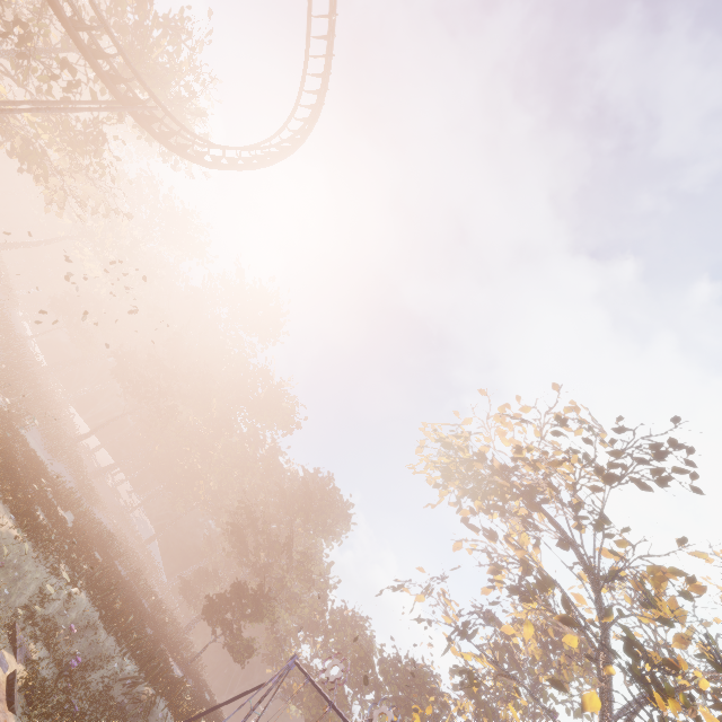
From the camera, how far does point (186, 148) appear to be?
17453 mm

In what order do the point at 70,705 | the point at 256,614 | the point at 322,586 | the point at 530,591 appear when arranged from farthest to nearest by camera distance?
1. the point at 322,586
2. the point at 256,614
3. the point at 530,591
4. the point at 70,705

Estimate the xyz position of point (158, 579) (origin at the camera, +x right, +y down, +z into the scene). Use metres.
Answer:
(-35.41, 38.17, 63.12)

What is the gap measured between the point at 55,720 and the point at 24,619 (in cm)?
354

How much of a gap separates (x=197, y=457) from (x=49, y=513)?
51577 millimetres

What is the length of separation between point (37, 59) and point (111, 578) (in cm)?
3069

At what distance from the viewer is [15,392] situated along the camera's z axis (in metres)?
34.8

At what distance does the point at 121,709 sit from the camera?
16.0 m

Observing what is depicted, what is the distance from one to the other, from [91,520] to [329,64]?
134 ft

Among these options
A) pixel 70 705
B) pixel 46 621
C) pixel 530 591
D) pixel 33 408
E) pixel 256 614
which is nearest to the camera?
pixel 70 705

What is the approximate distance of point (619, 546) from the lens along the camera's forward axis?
16.7 m

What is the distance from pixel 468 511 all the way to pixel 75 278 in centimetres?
8211

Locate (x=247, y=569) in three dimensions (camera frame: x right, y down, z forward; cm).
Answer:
(-1615, 2966, 5144)

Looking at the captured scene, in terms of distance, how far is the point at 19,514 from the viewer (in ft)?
49.9

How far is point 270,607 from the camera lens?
121 feet

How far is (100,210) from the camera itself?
47344mm

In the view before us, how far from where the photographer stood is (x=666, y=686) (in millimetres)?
13242

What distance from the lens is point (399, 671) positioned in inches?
1639

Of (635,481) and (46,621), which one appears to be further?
(635,481)

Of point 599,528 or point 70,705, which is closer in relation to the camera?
point 70,705

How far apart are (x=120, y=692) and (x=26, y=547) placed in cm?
1055

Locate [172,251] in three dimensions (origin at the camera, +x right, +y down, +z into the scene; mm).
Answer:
(-30768, -17910, 58781)

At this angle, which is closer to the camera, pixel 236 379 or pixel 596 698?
pixel 596 698
